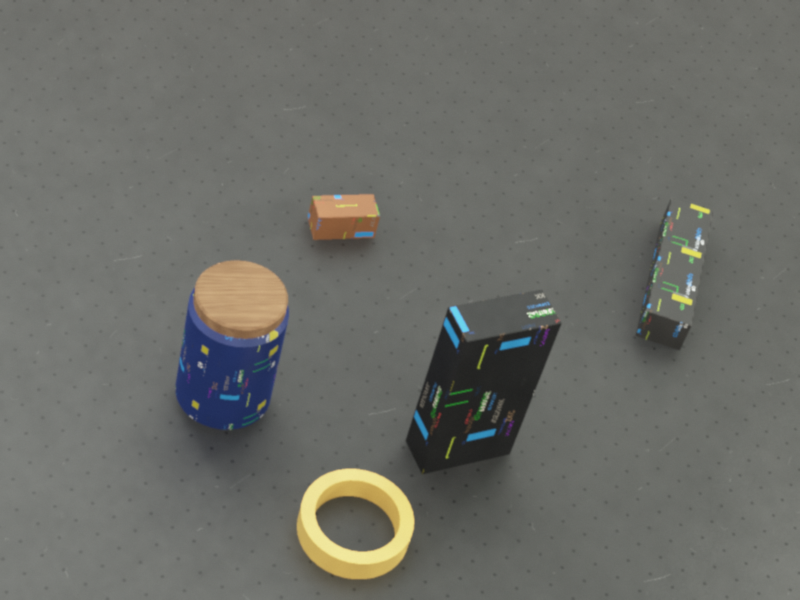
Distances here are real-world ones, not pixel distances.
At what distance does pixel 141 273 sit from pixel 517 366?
1.326 feet

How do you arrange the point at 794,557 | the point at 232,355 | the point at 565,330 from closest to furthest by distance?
the point at 232,355
the point at 794,557
the point at 565,330

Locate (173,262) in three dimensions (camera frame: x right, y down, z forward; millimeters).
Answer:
(-223, -37, 1725)

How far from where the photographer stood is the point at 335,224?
1.772 metres

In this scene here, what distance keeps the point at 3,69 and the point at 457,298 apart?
0.546 metres

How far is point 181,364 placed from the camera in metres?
1.573

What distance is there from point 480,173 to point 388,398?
1.131ft

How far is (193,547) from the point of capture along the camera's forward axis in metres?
1.508

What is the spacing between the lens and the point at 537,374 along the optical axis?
1.556 metres

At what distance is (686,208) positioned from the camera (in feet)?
6.120

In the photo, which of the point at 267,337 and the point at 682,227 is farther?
the point at 682,227

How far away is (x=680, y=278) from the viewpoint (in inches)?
70.54

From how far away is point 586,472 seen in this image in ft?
5.408

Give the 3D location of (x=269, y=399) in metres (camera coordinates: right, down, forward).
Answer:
(-0.120, 0.091, 1.607)

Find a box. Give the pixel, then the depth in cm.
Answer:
(343, 217), 176.7 cm

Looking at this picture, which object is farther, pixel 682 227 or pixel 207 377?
pixel 682 227

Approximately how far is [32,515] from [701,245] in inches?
29.58

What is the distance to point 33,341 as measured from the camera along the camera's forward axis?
5.332 feet
